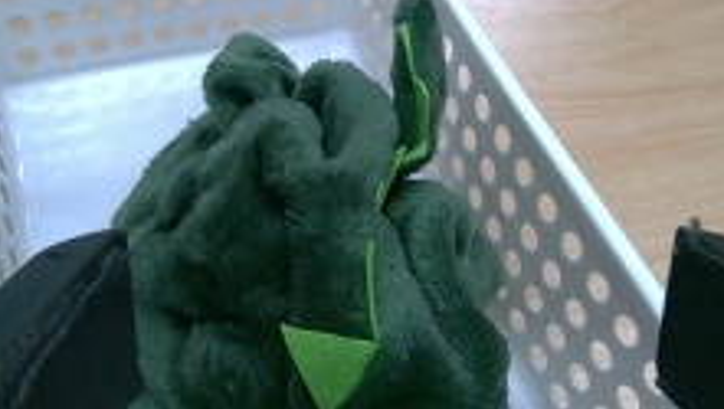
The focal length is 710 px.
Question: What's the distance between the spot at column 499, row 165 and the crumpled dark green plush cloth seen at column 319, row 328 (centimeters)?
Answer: 11.5

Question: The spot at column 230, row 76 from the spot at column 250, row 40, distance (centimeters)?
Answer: 2.4

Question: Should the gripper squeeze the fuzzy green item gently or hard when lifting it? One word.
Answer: Gently

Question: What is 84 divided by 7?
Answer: 84 divided by 7 is 12.

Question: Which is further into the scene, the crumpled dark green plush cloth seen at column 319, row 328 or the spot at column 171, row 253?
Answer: spot at column 171, row 253

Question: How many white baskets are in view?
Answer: There is one white basket.

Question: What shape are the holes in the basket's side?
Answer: Round or oval

